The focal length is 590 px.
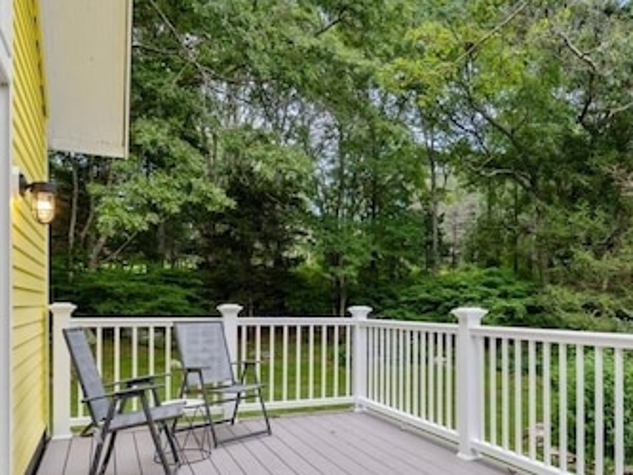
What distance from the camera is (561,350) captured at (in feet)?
9.62

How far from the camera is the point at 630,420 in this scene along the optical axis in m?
4.84

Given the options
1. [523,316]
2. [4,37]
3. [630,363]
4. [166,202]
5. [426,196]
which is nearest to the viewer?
[4,37]

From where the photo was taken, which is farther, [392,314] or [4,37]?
[392,314]

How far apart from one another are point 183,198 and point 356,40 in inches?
178

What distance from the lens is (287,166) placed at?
33.7 feet

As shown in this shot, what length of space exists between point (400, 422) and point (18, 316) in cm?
290

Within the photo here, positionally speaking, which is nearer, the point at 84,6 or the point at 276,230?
the point at 84,6

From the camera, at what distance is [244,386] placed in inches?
186

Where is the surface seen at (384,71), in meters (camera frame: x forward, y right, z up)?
(5.43, 0.64, 1.47)

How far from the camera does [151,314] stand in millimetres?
11118

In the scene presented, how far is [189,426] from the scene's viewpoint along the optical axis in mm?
4787

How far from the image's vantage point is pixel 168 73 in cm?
1068

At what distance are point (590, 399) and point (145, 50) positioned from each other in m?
8.92

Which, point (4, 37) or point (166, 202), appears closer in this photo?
point (4, 37)

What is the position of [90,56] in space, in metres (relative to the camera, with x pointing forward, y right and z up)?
(5.38, -1.78, 1.45)

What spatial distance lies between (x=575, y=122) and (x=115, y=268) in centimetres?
955

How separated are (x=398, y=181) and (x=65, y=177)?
21.4 feet

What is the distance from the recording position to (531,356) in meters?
3.12

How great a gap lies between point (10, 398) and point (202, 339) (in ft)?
6.59

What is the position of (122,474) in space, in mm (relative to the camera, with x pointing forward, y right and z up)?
(3863, -1194, -1499)

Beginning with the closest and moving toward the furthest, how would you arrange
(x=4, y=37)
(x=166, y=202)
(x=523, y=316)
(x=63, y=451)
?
(x=4, y=37) < (x=63, y=451) < (x=166, y=202) < (x=523, y=316)

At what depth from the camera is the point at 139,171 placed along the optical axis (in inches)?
407
